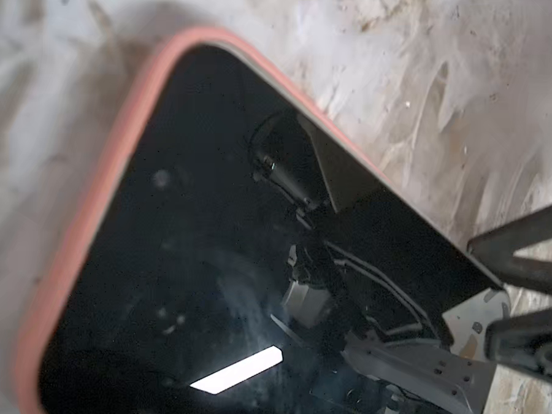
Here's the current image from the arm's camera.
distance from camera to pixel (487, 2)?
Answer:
16.5 cm
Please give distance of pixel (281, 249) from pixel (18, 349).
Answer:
5.1 cm
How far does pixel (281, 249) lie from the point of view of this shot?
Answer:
8.9 cm
